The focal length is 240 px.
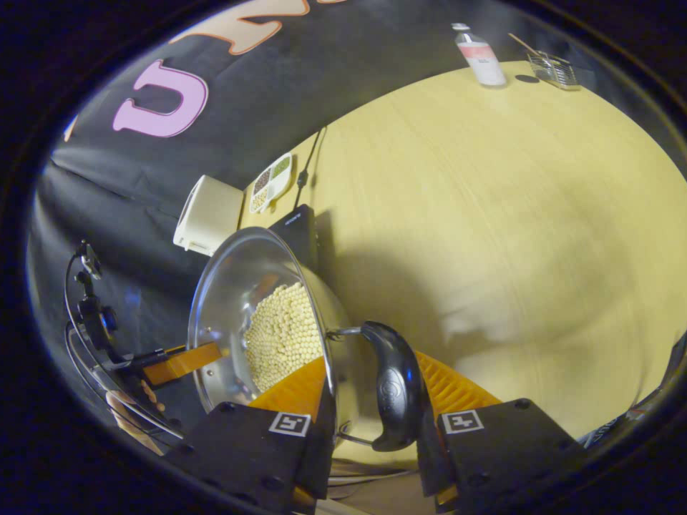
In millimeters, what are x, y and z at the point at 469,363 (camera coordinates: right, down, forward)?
(120, 118, 178)

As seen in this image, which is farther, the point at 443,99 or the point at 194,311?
the point at 443,99

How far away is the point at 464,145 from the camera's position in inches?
10.00

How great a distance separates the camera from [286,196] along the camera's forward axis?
47.9 centimetres

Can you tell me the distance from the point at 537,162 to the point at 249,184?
68.6cm

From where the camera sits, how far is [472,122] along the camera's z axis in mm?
255

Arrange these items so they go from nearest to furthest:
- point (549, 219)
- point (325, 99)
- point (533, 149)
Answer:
point (549, 219), point (533, 149), point (325, 99)

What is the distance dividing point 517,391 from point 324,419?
0.20 meters

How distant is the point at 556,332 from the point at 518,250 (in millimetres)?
103

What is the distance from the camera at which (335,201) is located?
375mm

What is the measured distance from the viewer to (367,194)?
33.6 cm

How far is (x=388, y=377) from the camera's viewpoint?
91 mm

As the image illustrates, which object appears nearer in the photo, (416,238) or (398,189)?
(416,238)

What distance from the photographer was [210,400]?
20.7 centimetres

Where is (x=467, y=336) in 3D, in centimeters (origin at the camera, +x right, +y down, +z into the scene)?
(12.0, 8.8, 18.8)

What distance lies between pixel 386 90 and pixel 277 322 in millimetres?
586

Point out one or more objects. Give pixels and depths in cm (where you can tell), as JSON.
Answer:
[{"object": "pot", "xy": [227, 300], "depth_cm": 26.7}, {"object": "toaster", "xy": [209, 214], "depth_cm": 51.4}, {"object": "table", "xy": [520, 214], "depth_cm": 18.7}, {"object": "beans", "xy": [280, 332], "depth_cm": 23.4}, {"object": "cooktop", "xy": [298, 225], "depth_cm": 32.9}, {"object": "cord", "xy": [303, 180]}]

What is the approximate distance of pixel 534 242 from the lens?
6.73 inches
